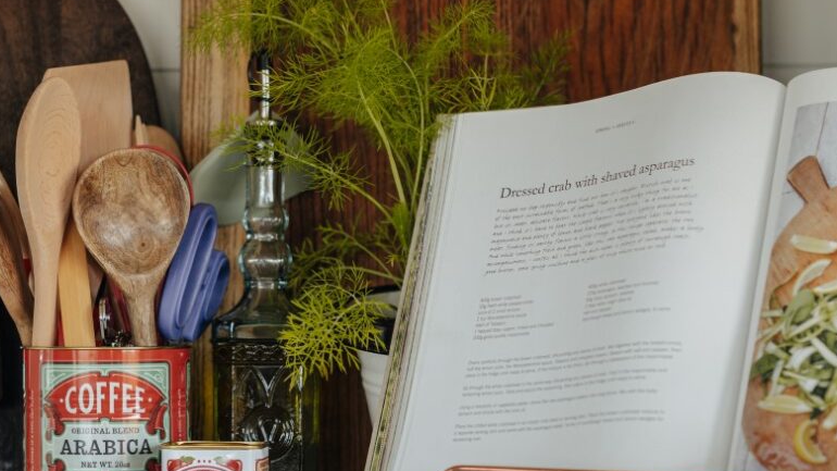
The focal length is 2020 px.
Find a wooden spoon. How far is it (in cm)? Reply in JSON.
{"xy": [49, 189], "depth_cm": 134.1}
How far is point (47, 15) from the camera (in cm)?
150.2
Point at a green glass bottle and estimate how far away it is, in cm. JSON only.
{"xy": [261, 351], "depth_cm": 138.8}
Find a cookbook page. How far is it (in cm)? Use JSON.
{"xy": [575, 319], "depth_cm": 126.4}
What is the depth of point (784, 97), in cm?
125.9
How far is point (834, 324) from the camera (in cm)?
119.5
